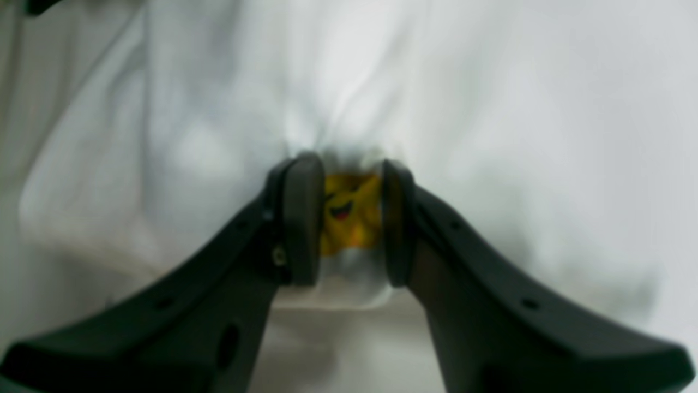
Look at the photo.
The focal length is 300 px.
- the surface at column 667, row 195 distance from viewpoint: 9.7 cm
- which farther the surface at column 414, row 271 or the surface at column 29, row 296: the surface at column 29, row 296
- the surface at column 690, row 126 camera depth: 10.0 cm
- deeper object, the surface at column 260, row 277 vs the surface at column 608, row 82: the surface at column 608, row 82
